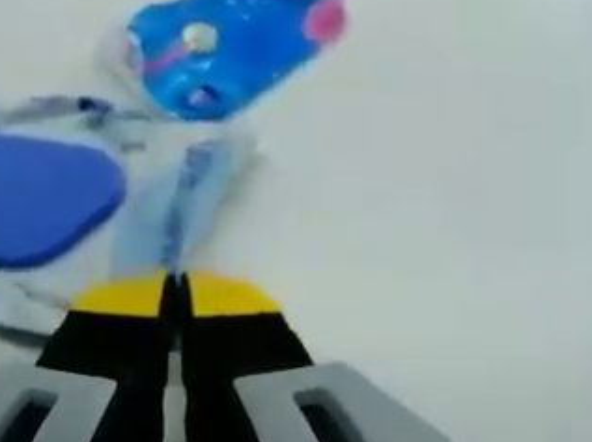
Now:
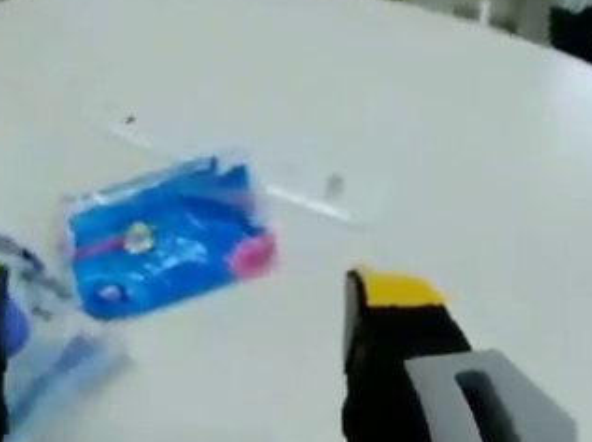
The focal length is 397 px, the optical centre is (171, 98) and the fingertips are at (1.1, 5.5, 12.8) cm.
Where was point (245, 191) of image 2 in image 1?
out of view
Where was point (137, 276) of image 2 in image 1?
[220, 70]
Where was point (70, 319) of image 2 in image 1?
[168, 137]
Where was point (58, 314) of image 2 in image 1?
[152, 137]
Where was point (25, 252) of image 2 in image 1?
[82, 102]
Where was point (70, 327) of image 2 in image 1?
[172, 145]
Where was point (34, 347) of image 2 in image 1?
[141, 185]
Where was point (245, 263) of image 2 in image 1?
[321, 29]
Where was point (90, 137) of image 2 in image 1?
out of view
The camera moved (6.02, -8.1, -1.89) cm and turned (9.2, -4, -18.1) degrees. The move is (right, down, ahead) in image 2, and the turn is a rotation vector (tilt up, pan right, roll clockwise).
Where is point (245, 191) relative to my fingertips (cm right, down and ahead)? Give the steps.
In image 1: out of view, so can't triangulate
Depth by eye ≈ 25.5 cm
Right of the camera ≈ 4.9 cm
Down from the camera ≈ 6.2 cm
From the fingertips = (right, down, depth) − fingertips = (4.9, 6.2, 25.5) − (1.1, 5.5, 12.8) = (3.8, 0.7, 12.7) cm
Between the fingers? no
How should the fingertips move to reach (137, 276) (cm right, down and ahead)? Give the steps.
In image 1: (220, 70)
Lens distortion: too large to triangulate
Depth by eye ≈ 22.8 cm
Right of the camera ≈ -2.2 cm
Down from the camera ≈ 11.1 cm
From the fingertips = (right, down, depth) − fingertips = (-2.2, 11.1, 22.8) − (1.1, 5.5, 12.8) = (-3.3, 5.6, 10.0) cm
Between the fingers? no
